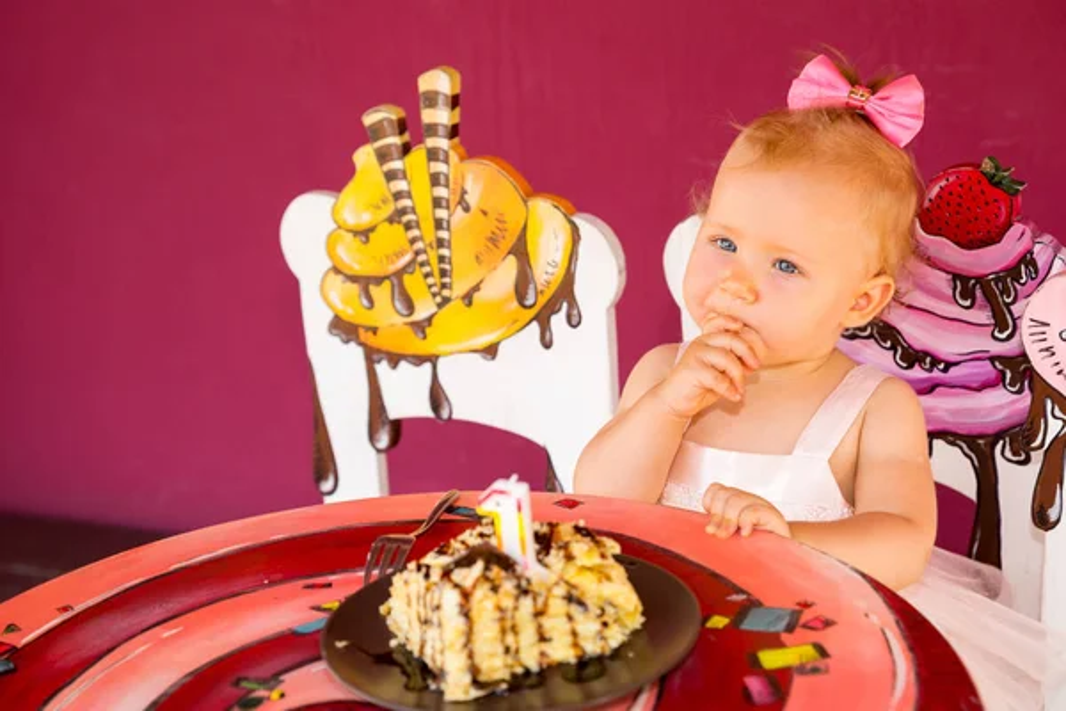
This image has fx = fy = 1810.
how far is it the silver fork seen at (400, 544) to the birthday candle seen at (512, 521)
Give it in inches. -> 4.5 in
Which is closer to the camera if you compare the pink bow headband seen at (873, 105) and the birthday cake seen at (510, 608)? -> The birthday cake
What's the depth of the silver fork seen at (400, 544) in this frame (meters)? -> 1.043 m
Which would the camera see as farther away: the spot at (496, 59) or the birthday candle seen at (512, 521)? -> The spot at (496, 59)
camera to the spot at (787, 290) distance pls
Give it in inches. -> 50.5 in
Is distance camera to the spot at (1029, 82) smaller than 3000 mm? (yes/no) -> Yes
